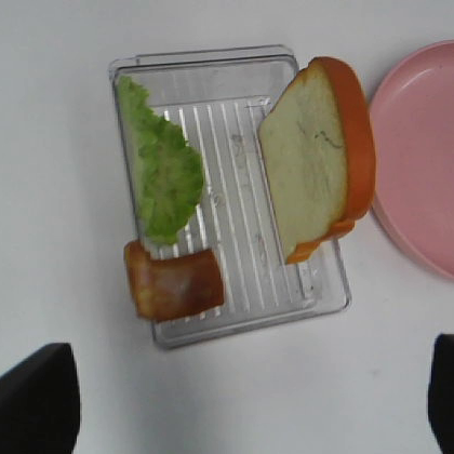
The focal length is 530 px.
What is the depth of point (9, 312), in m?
0.354
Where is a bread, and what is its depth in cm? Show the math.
Position in the image: (316, 137)
Edges: (302, 70), (336, 235)
Apparent size = √((336 - 302)² + (235 - 70)²) = 168 px
Actual size ≈ 10.3 cm
Distance from the camera = focal length · actual size / apparent size = 530 · 10.3 / 168 = 32.5 cm
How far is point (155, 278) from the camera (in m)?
0.371
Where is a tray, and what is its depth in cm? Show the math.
Position in the image: (217, 94)
Edges: (194, 52), (254, 327)
Apparent size = √((254 - 194)² + (327 - 52)²) = 281 px
Actual size ≈ 20.1 cm
Distance from the camera = focal length · actual size / apparent size = 530 · 20.1 / 281 = 37.9 cm
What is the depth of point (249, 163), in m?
0.415
